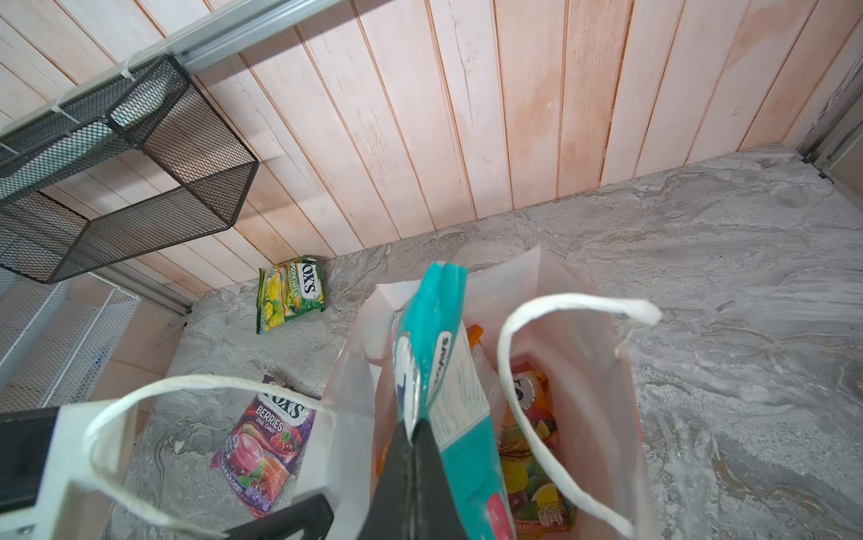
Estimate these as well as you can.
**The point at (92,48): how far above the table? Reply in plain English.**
It's 403 millimetres up.

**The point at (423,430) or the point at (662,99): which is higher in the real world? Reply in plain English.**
It's the point at (423,430).

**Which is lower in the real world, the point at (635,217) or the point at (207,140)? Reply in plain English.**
It's the point at (635,217).

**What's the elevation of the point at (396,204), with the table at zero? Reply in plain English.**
It's 81 millimetres up.

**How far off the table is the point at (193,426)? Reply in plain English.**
It's 0 millimetres up.

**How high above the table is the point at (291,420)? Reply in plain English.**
It's 26 millimetres up.

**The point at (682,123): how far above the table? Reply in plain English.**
It's 73 millimetres up.

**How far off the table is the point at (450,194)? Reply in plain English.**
Its height is 69 millimetres.

